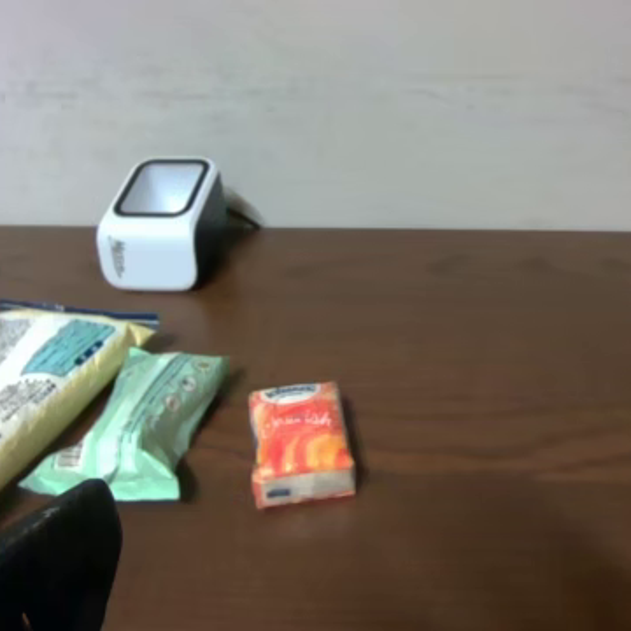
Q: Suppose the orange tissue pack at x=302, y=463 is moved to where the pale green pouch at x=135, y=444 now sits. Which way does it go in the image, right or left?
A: left
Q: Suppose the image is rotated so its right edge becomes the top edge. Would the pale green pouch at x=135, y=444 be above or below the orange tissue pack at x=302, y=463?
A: below
